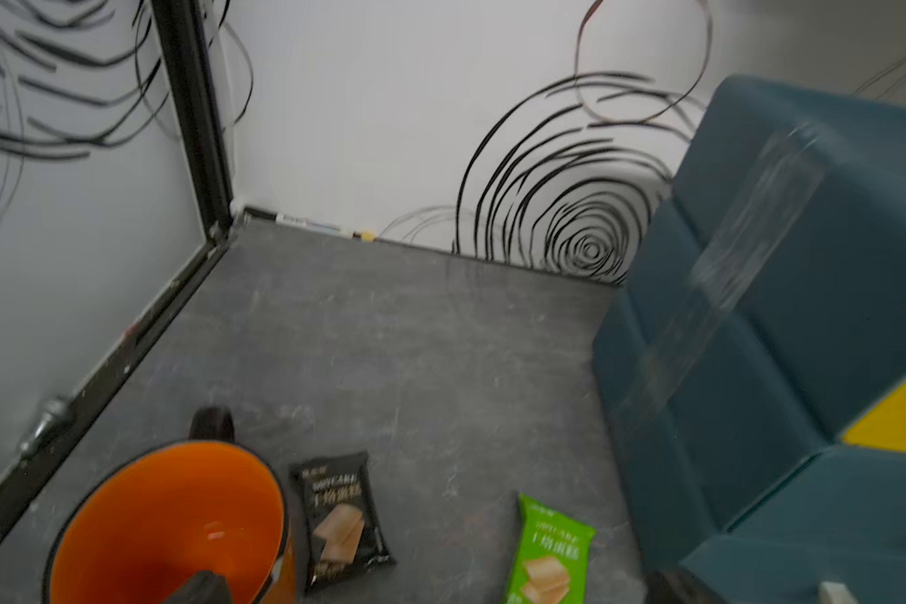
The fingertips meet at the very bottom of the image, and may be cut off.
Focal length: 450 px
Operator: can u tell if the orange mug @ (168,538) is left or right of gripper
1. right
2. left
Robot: 2. left
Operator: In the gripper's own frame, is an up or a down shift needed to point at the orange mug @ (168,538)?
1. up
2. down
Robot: 2. down
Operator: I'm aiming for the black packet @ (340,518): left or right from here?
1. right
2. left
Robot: 2. left
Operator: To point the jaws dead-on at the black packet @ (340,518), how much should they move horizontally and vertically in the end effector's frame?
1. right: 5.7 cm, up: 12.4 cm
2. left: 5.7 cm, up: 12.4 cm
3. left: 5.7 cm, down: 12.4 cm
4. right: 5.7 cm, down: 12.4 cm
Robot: 3. left: 5.7 cm, down: 12.4 cm
